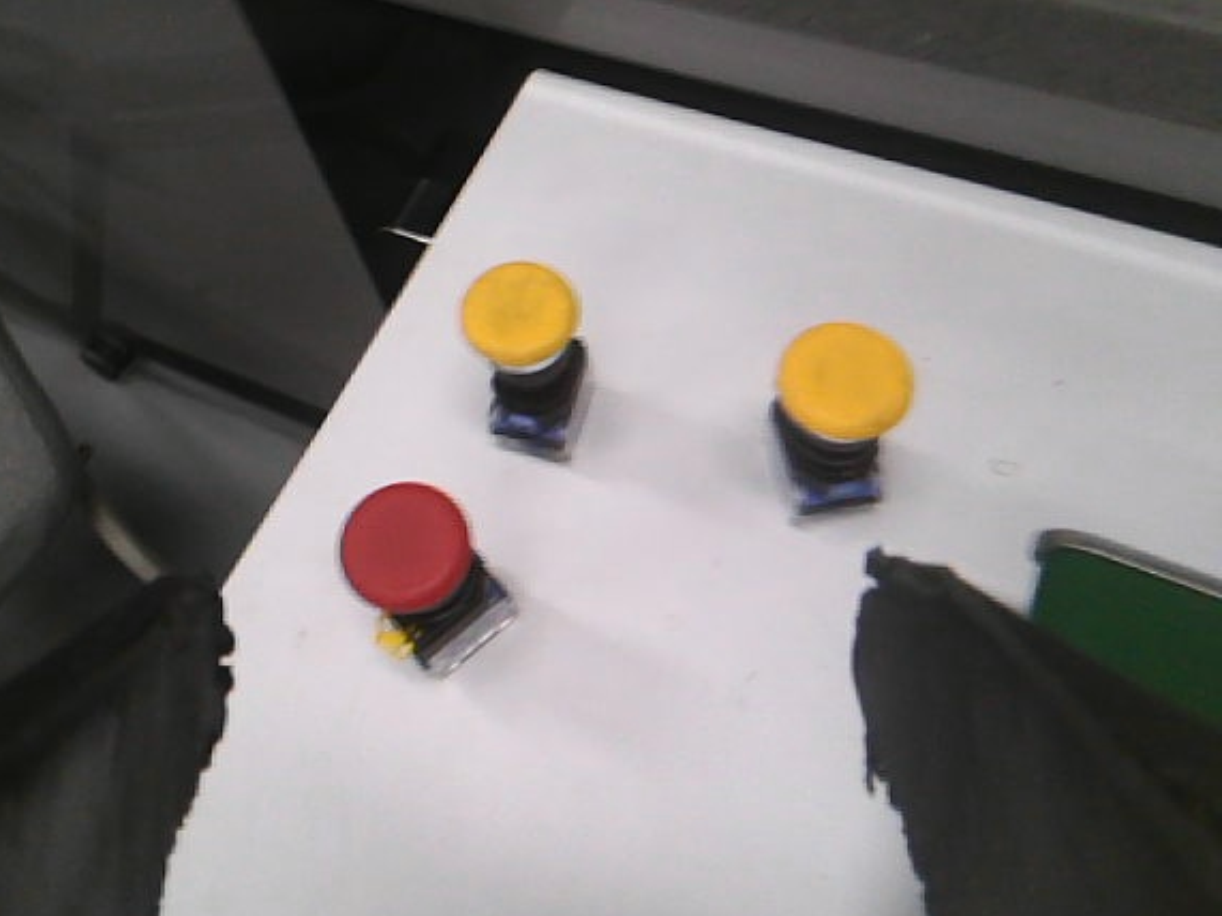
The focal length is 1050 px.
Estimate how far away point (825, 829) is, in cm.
31.1
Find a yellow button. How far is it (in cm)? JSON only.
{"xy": [521, 313], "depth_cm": 32.2}
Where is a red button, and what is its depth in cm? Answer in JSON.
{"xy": [405, 538], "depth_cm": 29.2}
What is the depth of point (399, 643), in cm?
31.6
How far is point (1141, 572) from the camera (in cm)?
26.8
